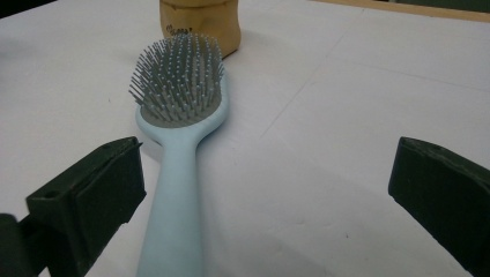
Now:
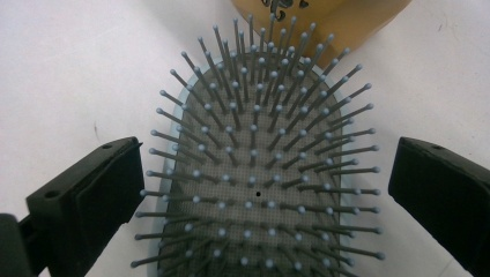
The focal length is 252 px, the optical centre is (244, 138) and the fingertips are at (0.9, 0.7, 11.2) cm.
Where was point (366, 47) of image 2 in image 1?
[240, 51]
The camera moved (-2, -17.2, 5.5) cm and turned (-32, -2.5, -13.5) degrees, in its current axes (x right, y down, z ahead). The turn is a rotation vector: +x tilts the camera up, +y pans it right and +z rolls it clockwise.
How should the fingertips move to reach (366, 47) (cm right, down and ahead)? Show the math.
Match in image 1: (240, 51)
Lens distortion: small
With the camera's turn undone = (240, 51) rotated by (32, 2.5, 13.5) degrees = (305, -168)
Disparity in y = -168 - 47 = -215 px
Pixels from centre = -168 - 138 = -306 px
Depth = (focal length * move down - pixels from centre * move ahead) / disparity = (252 * (-17.2) - (-306) * 5.5) / (-215) = (-4334.4 - (-1683)) / (-215) = -2651.4 / (-215) = 12.3 cm
Right of the camera = (x - centre x) * depth / focal length = (366 - 244) * 12.3 / 252 = 6.0 cm
Down from the camera = (y - centre y) * depth / focal length = (47 - 138) * 12.3 / 252 = -4.4 cm
From the fingertips = (right, down, depth) - fingertips = (6.0, -4.4, 12.3) - (0.9, 0.7, 11.2) = (5.1, -5.1, 1.1) cm
Would closing now pinch that exact spot? no
